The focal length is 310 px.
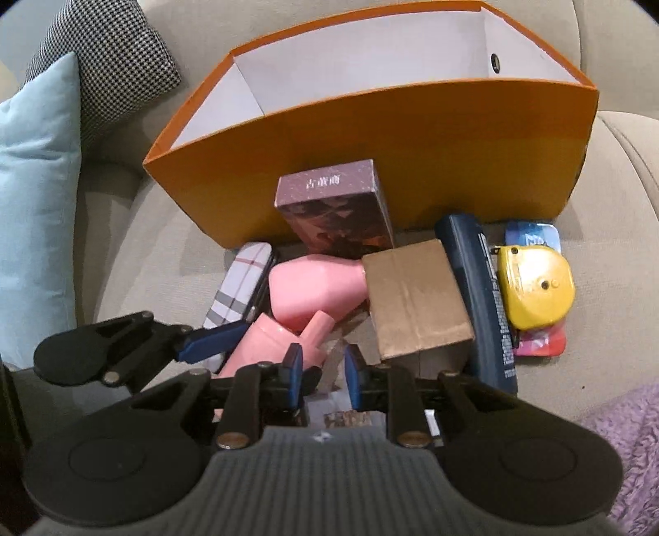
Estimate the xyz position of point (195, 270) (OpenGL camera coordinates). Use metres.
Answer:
(-0.147, 0.012, -0.298)

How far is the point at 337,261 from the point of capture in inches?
7.82

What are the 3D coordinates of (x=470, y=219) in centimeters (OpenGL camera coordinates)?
(8.8, 4.0, -18.3)

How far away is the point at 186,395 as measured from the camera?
7.1cm

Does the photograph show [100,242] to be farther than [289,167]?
Yes

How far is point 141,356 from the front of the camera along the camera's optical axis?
0.136m

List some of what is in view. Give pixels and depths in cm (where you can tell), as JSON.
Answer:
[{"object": "brown cardboard box", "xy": [416, 297]}, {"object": "purple blanket", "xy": [626, 445]}, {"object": "light blue cushion", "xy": [37, 205]}, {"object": "small printed box", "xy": [329, 396], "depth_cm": 18.7}, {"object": "plaid case", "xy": [239, 284], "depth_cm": 22.5}, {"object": "dark blue tube", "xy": [482, 297], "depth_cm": 16.1}]

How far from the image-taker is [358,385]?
0.094 metres

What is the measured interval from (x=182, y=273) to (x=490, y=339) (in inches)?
11.68

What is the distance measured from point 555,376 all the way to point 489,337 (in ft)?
0.215

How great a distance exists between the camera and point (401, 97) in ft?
0.433

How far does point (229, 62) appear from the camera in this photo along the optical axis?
26.4 cm

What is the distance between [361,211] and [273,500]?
14.8 centimetres

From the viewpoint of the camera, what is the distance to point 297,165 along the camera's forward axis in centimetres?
17.8

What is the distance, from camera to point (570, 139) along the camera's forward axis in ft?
0.426

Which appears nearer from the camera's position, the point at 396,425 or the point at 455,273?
the point at 396,425

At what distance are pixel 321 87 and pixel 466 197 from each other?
216 mm

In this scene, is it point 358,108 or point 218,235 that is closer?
point 358,108
